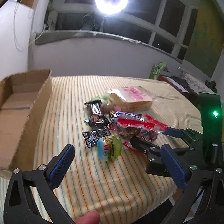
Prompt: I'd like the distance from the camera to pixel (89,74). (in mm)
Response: Around 804 millimeters.

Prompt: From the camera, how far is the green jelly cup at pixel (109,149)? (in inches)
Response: Around 5.9 inches.

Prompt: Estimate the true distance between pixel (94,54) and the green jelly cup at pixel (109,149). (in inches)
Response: Around 29.4 inches.

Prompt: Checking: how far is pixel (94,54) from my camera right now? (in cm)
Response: Around 70.2 centimeters.

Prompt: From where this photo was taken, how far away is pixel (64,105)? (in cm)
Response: Around 23.1 centimeters.

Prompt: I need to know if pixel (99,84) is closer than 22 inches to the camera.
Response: Yes.

